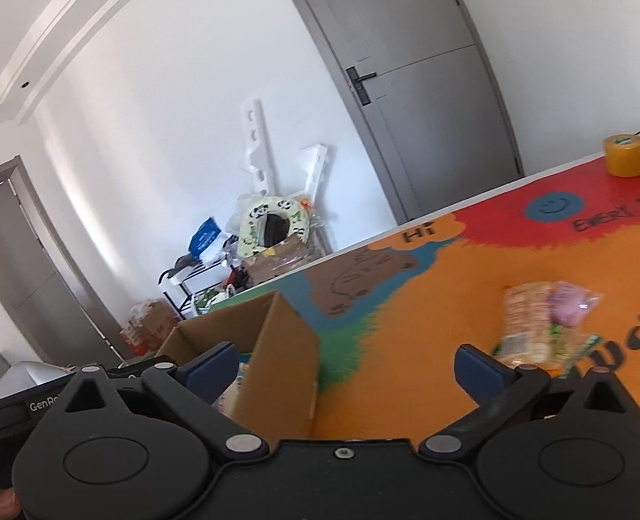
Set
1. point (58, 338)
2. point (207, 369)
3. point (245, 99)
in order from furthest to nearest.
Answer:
point (58, 338) > point (245, 99) > point (207, 369)

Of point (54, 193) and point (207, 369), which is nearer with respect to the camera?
point (207, 369)

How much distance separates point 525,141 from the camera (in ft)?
5.03

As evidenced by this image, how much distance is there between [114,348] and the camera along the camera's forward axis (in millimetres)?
2462

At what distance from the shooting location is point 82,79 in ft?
5.60

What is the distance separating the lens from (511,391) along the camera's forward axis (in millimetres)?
71

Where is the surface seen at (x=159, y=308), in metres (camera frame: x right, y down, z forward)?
(-1.234, 0.365, 2.399)

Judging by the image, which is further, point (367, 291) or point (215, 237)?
point (215, 237)

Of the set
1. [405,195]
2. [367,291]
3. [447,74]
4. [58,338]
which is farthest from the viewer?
[58,338]

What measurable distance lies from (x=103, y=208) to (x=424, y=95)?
2.29 meters

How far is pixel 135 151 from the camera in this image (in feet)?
6.34

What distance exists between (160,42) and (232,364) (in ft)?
7.29

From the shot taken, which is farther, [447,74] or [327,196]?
[327,196]

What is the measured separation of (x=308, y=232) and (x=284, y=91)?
2.628 feet

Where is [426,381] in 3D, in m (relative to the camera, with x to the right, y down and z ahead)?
(0.092, 0.106, 0.275)

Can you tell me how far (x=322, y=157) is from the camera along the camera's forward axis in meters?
1.77

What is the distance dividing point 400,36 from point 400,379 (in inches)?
71.61

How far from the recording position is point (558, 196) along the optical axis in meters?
0.41

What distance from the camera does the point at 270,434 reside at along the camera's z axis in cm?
21.4

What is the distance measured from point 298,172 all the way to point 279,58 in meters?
0.67

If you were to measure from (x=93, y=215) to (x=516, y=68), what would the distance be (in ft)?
9.44

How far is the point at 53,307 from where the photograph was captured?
2.10m

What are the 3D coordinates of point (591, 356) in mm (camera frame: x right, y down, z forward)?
(213, 77, 199)
